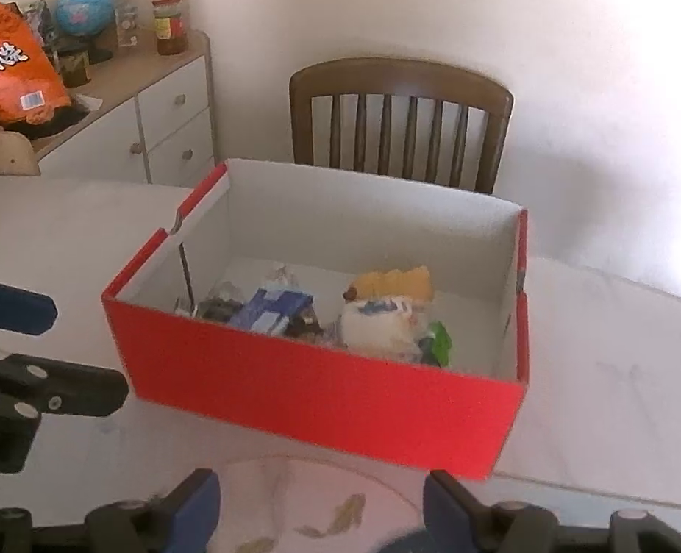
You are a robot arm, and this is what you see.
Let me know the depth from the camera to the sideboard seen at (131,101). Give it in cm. The camera is 93.8 cm from the sideboard seen at (131,101).
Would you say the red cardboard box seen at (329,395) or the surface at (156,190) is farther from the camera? The more distant is the surface at (156,190).
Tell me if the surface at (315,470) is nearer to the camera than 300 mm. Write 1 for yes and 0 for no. 0
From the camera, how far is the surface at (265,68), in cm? Around 119.1 cm.
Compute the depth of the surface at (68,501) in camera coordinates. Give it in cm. Around 32.9 cm.
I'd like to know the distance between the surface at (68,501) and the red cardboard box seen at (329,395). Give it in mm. Approximately 204 mm.
